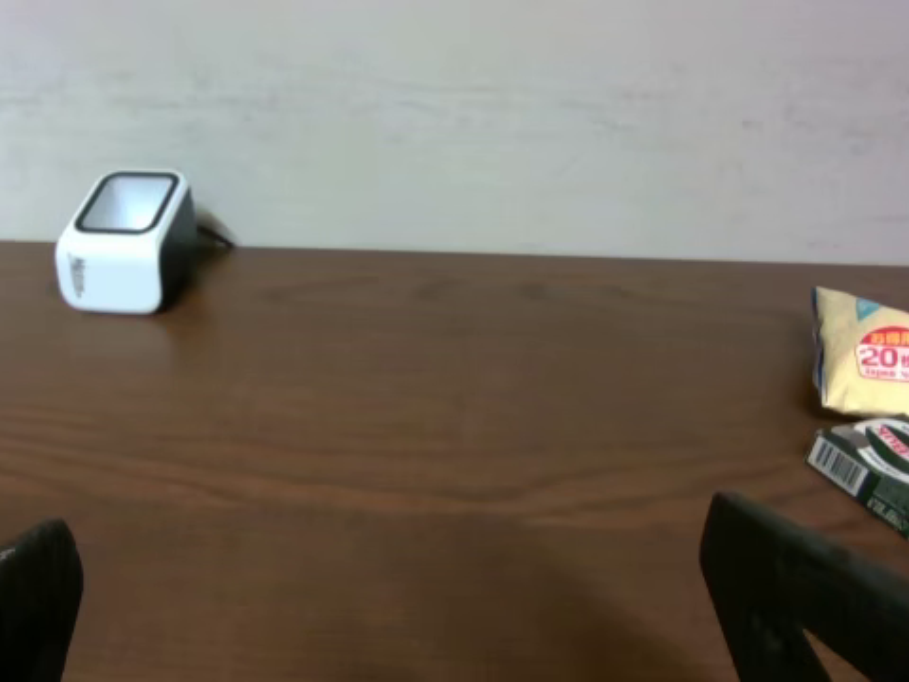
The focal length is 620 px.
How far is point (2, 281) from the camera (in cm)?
56.5
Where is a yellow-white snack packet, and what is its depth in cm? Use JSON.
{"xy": [898, 358], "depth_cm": 36.9}
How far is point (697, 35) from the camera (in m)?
0.51
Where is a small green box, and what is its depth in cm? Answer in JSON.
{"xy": [902, 470], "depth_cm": 31.6}
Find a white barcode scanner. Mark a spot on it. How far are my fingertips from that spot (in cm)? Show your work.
Where the fingertips would meet: pixel (371, 564), depth ≈ 9.5 cm
White barcode scanner: pixel (127, 239), depth ≈ 48.4 cm
Ahead = object depth - fingertip depth = 48.4 - 9.5 = 38.9 cm
Right of the fingertips ≈ -19.4 cm
Down from the fingertips ≈ -11.3 cm
Straight-line distance = √(ahead² + right² + down²) = √(38.9² + (-19.4)² + (-11.3)²) = 44.9 cm
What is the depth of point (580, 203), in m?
0.59
